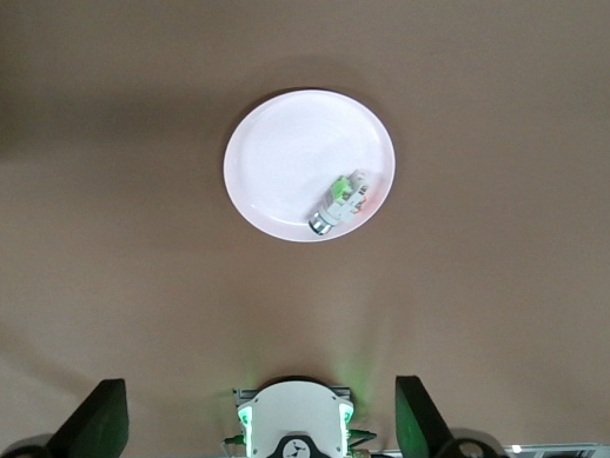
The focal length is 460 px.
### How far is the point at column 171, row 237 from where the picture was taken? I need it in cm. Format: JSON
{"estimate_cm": 55.8}

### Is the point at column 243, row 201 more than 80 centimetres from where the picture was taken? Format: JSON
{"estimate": false}

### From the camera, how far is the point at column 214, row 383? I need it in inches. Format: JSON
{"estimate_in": 28.6}

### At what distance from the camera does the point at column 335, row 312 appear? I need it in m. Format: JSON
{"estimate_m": 0.645}

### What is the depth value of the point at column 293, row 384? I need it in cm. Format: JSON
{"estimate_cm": 71.2}

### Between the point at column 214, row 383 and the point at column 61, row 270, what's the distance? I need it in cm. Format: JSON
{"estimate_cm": 29.6}

